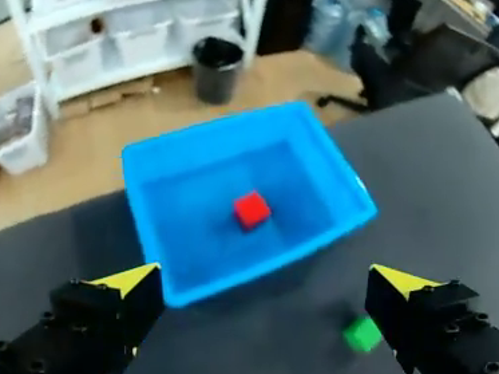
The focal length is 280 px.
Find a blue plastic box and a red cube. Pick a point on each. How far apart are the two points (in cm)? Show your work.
Blue plastic box: pixel (186, 174), depth ≈ 34.0 cm
Red cube: pixel (250, 208), depth ≈ 30.0 cm
Offset across the image ≈ 8.8 cm
Depth offset = 34.0 - 30.0 = 4.0 cm
Straight-line distance = √(offset across the image² + depth offset²) = √(8.8² + 4.0²) = 9.7 cm
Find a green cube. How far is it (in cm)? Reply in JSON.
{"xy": [364, 335], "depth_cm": 24.4}
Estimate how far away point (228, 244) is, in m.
0.306
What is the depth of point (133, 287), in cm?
8.0
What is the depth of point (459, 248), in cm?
35.5
